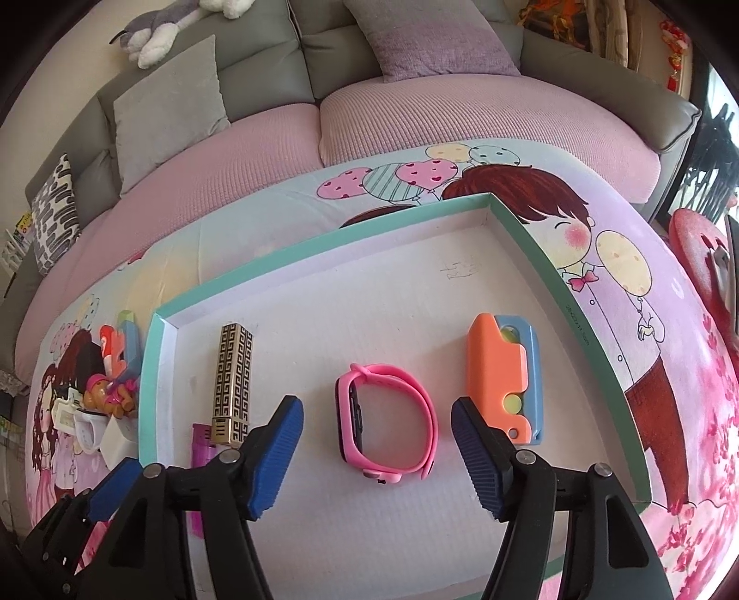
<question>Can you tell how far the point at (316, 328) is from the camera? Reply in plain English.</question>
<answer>The point at (316, 328) has a depth from the camera of 18.7 cm.</answer>
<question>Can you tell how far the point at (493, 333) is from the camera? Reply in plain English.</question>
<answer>The point at (493, 333) has a depth from the camera of 14.0 cm.</answer>
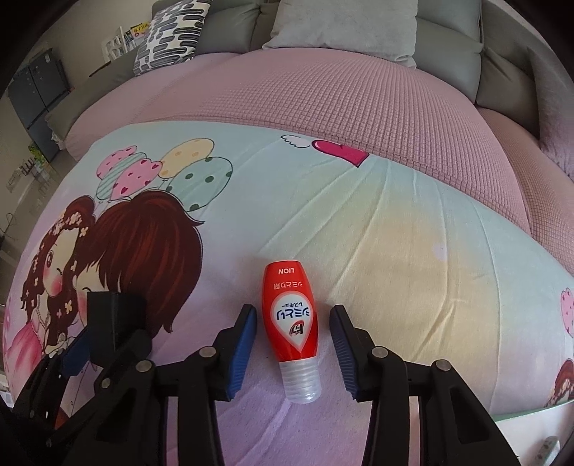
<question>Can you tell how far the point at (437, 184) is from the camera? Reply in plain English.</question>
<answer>The point at (437, 184) has a depth from the camera of 16.2 cm.</answer>
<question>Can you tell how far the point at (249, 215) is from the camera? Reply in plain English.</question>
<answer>The point at (249, 215) has a depth from the camera of 14.7 cm.</answer>
